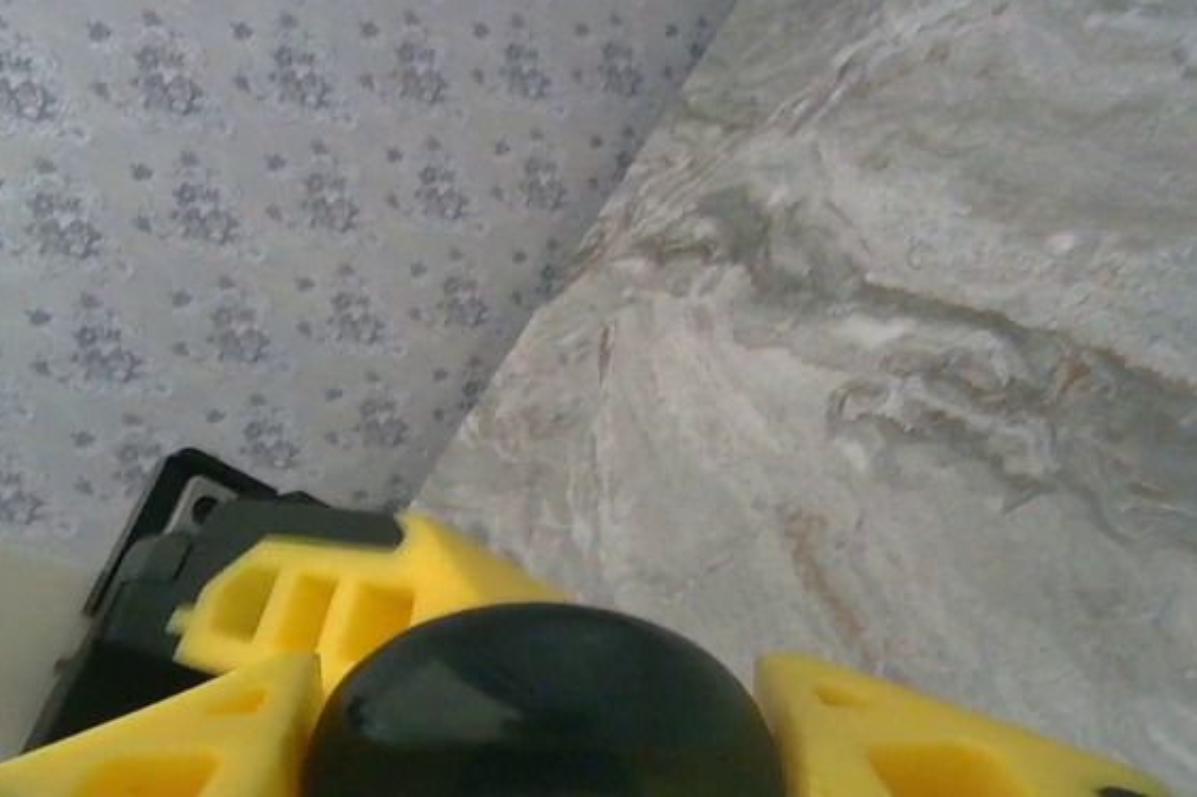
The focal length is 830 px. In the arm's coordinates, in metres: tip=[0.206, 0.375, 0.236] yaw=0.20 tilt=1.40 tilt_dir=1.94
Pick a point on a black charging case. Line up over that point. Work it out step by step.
Black charging case: pixel (541, 740)
Spot straight below the gripper: (541, 704)
Gap right in the image ~ 0.014 m
Gap up in the image ~ -0.014 m
Image right, in the arm's axes = (cos(yaw), sin(yaw)) = (cos(0.20), sin(0.20)) = (0.980, 0.199)
Image up, in the arm's axes = (-sin(yaw), cos(yaw)) = (-0.199, 0.980)
Move = gap right * image right + gap up * image up = 0.014 * (0.980, 0.199) + (-0.014) * (-0.199, 0.980) = (0.017, -0.011) m
New position = tip + move = (0.206, 0.375) + (0.017, -0.011) = (0.223, 0.364) m
Distance to move = sqrt(0.017**2 + (-0.011)**2) = 0.02025 m
Lined up to begin with (within 0.02 m)? 0.02025 >= 0.02, so no
